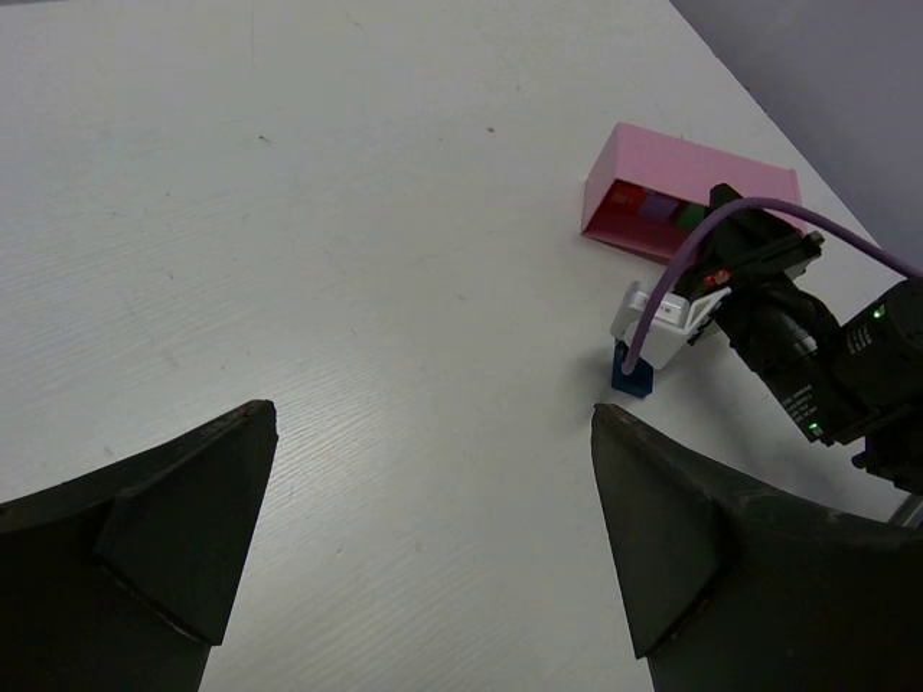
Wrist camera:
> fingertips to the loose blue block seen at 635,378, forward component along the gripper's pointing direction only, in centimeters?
18.6 cm
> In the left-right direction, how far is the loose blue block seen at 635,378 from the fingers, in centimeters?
14.9 cm right
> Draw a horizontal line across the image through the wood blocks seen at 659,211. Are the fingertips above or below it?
below
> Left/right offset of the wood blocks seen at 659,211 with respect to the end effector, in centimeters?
17.8 cm right
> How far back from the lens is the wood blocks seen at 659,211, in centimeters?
47.2 cm
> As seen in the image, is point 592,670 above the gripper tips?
no
